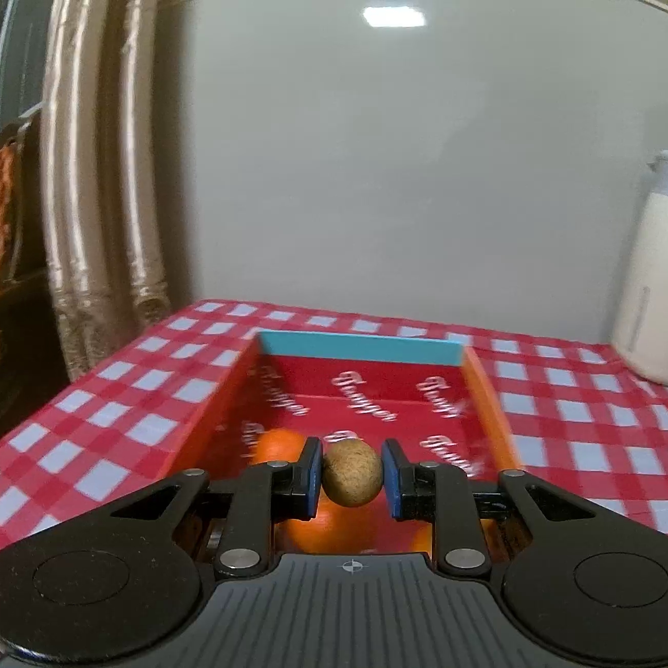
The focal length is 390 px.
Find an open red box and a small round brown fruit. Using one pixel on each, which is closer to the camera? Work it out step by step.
Open red box: at (488, 406), depth ≈ 21.9 cm
Small round brown fruit: at (352, 479), depth ≈ 12.0 cm
Comparison: 12.0 < 21.9
Answer: small round brown fruit
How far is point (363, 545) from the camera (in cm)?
17.0
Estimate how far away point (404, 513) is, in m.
0.096
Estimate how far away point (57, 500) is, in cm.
18.4
